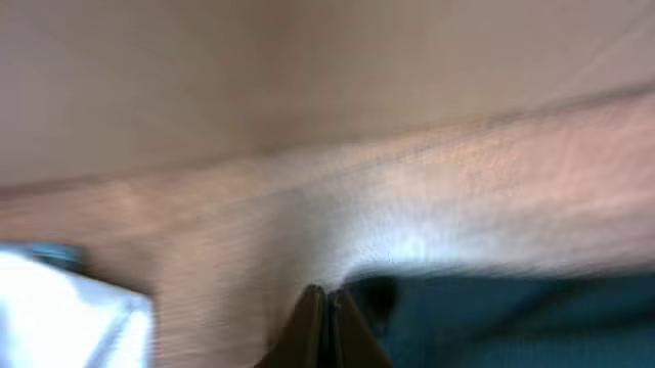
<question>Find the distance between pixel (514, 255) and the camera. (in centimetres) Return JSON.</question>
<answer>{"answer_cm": 20.4}</answer>
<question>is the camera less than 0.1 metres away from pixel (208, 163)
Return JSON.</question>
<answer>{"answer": false}</answer>
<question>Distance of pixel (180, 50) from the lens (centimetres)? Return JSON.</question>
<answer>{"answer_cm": 12.9}</answer>
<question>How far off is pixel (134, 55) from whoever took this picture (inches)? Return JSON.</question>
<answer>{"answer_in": 5.0}</answer>
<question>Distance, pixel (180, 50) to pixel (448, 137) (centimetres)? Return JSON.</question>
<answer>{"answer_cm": 17.5}</answer>
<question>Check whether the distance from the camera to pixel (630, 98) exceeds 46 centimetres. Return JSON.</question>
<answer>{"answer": false}</answer>
